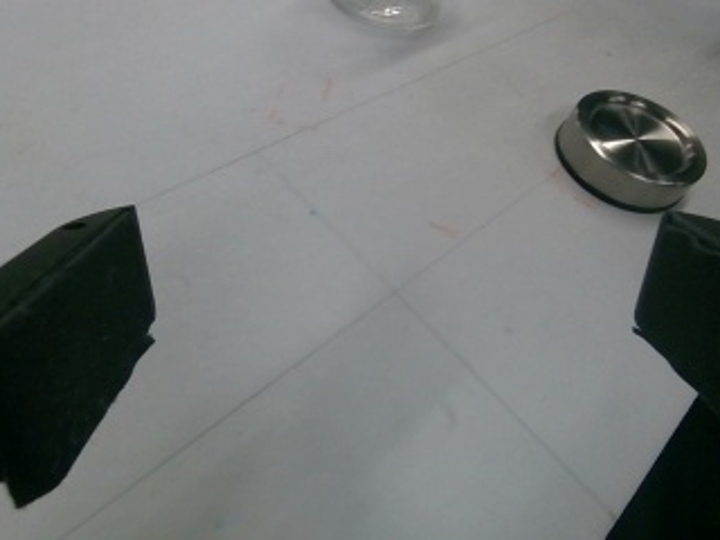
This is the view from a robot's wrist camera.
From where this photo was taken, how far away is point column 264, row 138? Around 22.8 cm
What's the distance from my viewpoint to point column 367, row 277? Around 19.5 cm
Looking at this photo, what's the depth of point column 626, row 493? Around 16.3 cm
